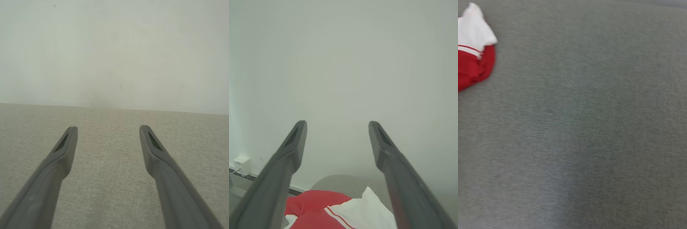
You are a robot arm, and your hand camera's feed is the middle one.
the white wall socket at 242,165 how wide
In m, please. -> approximately 0.090 metres
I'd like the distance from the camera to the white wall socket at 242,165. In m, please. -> approximately 0.834 metres
